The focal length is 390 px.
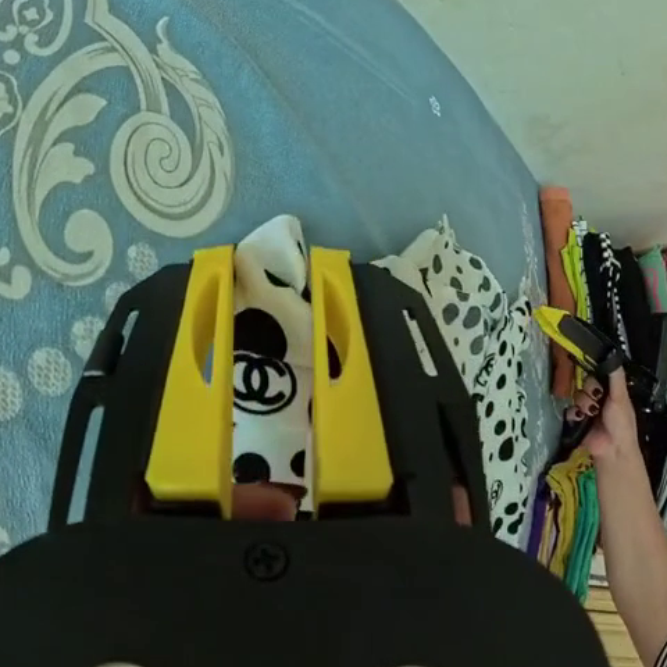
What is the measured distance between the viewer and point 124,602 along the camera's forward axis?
0.044 m

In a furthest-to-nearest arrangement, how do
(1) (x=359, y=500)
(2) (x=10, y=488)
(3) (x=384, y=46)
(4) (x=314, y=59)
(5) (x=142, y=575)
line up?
1. (3) (x=384, y=46)
2. (4) (x=314, y=59)
3. (2) (x=10, y=488)
4. (1) (x=359, y=500)
5. (5) (x=142, y=575)

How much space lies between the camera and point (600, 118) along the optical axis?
23.92 inches

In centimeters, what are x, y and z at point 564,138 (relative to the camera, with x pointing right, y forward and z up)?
(49.9, 67.5, 37.4)

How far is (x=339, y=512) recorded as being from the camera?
7.0 centimetres

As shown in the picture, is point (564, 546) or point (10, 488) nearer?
point (10, 488)

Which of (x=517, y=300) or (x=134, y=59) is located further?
(x=517, y=300)

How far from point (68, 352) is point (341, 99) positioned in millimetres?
258

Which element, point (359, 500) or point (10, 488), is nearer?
point (359, 500)

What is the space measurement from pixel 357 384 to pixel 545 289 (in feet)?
2.668

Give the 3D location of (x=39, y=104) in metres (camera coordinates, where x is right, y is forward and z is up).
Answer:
(-0.123, 0.114, 0.094)

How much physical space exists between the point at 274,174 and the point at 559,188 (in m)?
0.801

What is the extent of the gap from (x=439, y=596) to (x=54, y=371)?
149 millimetres

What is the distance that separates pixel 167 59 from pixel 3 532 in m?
0.239

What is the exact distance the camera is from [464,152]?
45.0 centimetres

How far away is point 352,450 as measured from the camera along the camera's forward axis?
0.074 m

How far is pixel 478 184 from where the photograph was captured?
1.570ft

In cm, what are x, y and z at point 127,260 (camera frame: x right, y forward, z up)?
(-9.0, 15.2, 3.0)

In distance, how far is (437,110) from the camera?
397 mm

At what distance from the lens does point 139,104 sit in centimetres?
15.0

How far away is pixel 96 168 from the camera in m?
0.138

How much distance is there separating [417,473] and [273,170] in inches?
7.66

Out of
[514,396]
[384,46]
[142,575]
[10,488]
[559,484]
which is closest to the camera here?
[142,575]
